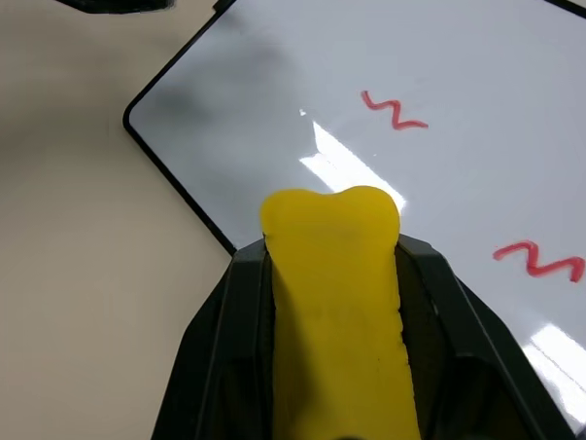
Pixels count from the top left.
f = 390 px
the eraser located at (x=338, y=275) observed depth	0.085 m
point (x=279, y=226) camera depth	0.090 m
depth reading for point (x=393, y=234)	0.089 m
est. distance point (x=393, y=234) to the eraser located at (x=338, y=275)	0.016 m
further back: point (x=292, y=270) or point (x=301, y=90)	point (x=301, y=90)
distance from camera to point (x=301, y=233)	0.089 m
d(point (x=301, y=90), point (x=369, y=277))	0.153 m
